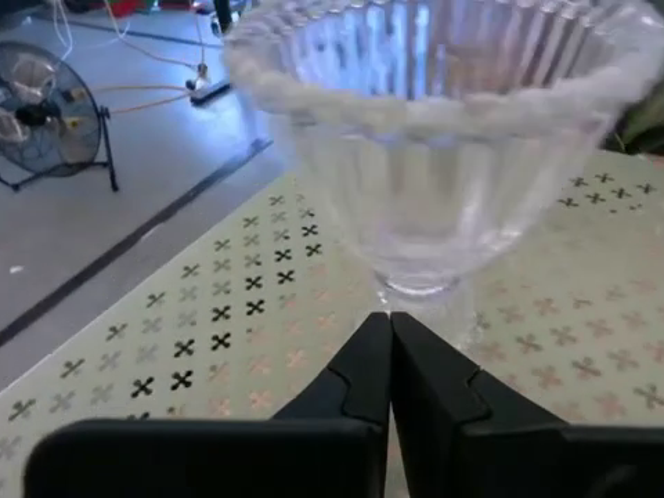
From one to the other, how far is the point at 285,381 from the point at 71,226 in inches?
75.47

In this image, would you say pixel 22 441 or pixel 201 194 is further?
pixel 201 194

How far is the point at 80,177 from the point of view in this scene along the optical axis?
2.013 metres

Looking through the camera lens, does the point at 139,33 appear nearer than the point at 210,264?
No

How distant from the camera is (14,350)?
1.321 meters

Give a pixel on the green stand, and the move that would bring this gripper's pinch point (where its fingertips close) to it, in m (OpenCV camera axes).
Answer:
[174,345], offset (-0.062, 0.010, 0.031)

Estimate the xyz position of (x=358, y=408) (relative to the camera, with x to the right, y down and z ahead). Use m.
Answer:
(0.004, 0.022, 0.061)

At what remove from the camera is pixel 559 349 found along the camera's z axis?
0.414 feet

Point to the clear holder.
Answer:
[441, 132]

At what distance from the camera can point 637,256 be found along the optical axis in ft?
0.487

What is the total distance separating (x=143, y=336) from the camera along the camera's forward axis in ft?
0.470

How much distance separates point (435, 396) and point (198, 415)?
0.262ft

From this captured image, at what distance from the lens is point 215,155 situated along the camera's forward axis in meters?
2.058

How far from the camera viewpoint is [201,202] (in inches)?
70.90

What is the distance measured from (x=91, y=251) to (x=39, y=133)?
2.329 ft

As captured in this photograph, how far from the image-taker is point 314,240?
170mm

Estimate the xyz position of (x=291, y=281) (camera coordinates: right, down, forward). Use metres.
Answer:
(-0.014, 0.011, 0.155)

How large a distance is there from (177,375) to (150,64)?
3297 millimetres

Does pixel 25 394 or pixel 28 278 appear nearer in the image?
pixel 25 394
